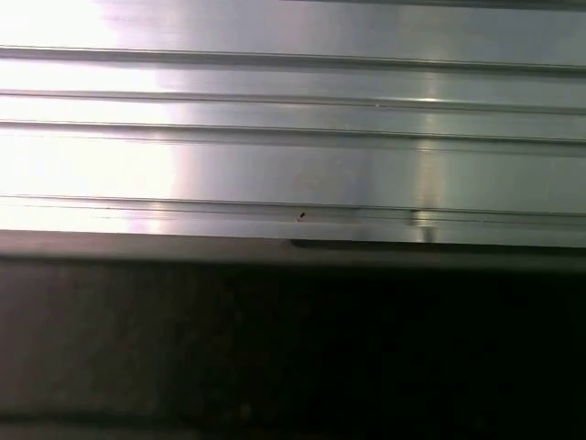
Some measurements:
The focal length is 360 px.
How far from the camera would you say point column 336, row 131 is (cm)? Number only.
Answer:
19.9
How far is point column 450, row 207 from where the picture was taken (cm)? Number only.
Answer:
20.2
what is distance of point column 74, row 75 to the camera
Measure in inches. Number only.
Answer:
7.6
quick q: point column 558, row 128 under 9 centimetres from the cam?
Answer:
No
